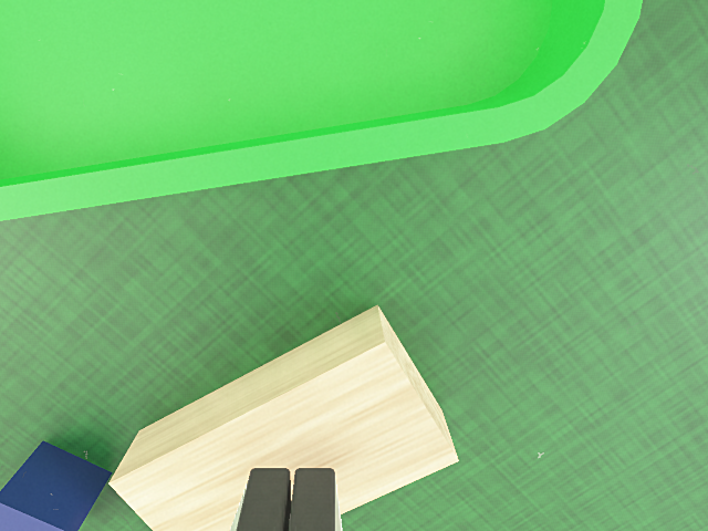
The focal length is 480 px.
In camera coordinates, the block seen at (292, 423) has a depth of 12 centimetres.
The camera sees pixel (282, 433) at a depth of 12 centimetres.
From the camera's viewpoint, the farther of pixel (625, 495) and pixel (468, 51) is pixel (625, 495).
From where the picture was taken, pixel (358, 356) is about 12 centimetres away.
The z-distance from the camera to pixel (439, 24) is 11 centimetres.
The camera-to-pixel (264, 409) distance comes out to 12 centimetres.
